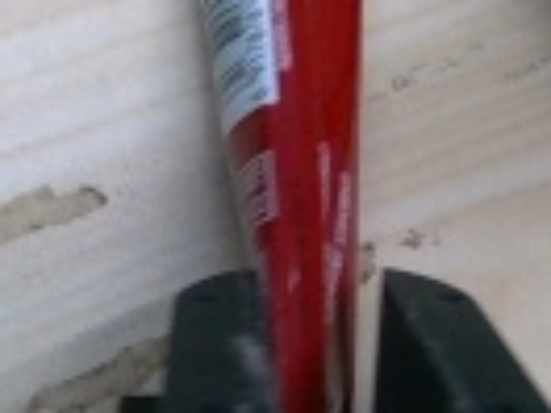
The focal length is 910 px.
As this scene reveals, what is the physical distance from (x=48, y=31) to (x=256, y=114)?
0.150 feet

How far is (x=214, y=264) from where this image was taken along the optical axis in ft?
0.392

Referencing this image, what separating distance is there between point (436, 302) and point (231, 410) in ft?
0.087

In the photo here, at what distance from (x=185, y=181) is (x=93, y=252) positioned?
0.053ft

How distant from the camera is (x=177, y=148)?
0.126m

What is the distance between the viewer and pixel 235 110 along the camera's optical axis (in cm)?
10.2

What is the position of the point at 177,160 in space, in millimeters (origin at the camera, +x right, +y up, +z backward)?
(-14, 6, -125)

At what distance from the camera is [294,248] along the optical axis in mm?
95

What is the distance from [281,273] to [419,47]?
0.192 feet

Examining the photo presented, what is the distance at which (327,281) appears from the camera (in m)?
0.095

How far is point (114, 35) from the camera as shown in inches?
5.22

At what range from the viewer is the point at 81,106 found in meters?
0.127

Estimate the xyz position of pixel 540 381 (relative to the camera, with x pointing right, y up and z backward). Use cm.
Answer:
(3.5, -2.3, -11.9)

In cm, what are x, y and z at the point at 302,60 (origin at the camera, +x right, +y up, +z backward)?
(0.3, 1.6, -10.5)

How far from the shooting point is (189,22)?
135mm

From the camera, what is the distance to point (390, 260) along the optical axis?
123 mm

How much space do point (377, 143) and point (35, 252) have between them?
5.0cm
